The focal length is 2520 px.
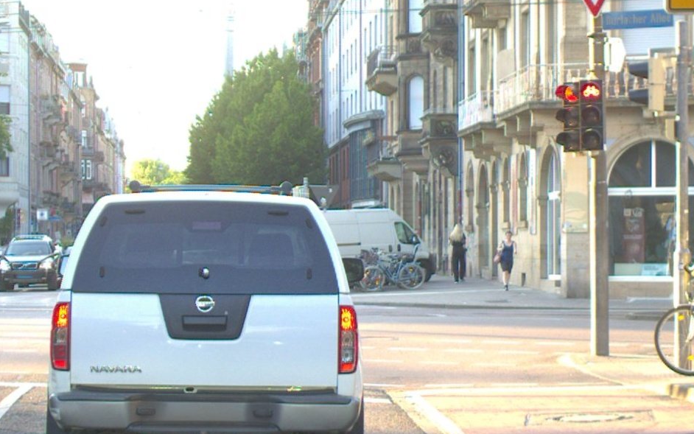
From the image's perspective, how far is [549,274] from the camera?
67472 mm

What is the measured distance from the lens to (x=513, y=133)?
70960 millimetres

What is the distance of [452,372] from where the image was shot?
26.5 metres

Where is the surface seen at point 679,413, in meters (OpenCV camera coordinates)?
(2.66, 1.56, 20.23)

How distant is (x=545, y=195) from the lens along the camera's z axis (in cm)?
6934

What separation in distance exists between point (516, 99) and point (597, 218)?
34.6 ft

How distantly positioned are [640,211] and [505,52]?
13643mm

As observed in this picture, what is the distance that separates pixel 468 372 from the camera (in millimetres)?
26548

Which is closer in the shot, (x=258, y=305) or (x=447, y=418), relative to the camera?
(x=258, y=305)

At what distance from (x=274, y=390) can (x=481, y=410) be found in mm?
7534

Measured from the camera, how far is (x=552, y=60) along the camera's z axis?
222 feet

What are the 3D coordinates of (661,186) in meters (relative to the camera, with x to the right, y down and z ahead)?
(7.50, -0.72, 60.38)

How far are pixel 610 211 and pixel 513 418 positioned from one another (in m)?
40.4

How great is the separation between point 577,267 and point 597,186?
4124mm

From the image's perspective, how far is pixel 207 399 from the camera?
46.4 feet

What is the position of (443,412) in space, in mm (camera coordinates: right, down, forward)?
(824, 1644, 21432)

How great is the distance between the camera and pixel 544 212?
228 ft

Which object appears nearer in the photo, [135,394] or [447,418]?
[135,394]

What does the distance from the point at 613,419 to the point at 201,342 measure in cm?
660

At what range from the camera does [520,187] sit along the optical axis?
243ft
